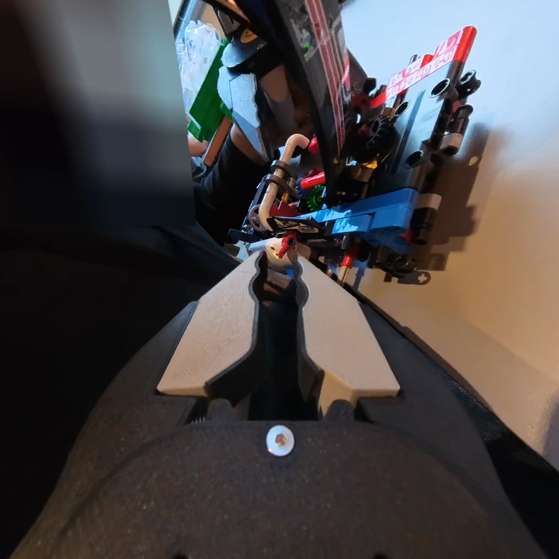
The distance between the lens and pixel [514, 177] is 10 centimetres.
In this photo, of pixel [487, 8] and pixel [208, 313], the one closer to the camera is pixel [208, 313].
Relative to the camera, pixel [258, 306] sits at a depth of 9 centimetres.
Seen from the camera, pixel [25, 357] lies further off than pixel [394, 345] by about 8 centimetres.
The distance from the camera to pixel [163, 384] is 6 centimetres.
The vector from pixel [163, 384] to pixel [514, 177] has a length of 16 centimetres.
